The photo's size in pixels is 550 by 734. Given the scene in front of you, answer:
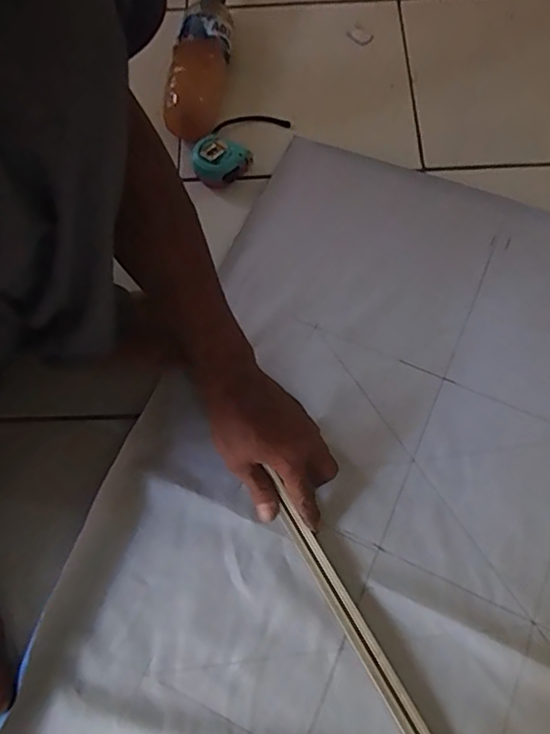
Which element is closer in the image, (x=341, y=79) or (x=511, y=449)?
(x=511, y=449)

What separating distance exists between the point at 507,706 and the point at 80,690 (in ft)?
1.176

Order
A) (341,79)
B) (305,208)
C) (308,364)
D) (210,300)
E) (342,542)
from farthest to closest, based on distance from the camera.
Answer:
1. (341,79)
2. (305,208)
3. (308,364)
4. (342,542)
5. (210,300)

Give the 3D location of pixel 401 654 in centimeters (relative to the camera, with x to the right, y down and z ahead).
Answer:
(10.8, 24.6, 49.2)

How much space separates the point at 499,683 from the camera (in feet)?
1.587

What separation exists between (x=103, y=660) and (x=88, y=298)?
1.068 ft

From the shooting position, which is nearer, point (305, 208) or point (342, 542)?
point (342, 542)

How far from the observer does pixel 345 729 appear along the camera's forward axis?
18.72 inches

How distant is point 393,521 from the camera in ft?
1.772

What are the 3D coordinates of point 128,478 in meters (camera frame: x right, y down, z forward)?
(-0.141, 0.107, 0.549)

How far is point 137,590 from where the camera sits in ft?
1.705

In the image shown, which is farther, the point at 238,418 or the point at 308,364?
the point at 308,364

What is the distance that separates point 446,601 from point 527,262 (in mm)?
373

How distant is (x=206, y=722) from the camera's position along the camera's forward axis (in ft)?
1.571

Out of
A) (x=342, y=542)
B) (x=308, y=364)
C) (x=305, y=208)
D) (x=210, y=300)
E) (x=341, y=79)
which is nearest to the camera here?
(x=210, y=300)

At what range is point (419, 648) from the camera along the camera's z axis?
0.496 meters

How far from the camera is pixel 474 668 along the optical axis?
0.488 meters

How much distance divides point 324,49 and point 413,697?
760 mm

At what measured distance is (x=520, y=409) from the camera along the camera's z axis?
57.3 cm

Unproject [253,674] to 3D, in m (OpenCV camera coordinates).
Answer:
(-0.018, 0.266, 0.494)

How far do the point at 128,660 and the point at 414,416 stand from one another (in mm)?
347

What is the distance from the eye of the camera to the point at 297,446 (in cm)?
49.7

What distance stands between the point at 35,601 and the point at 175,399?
0.226m
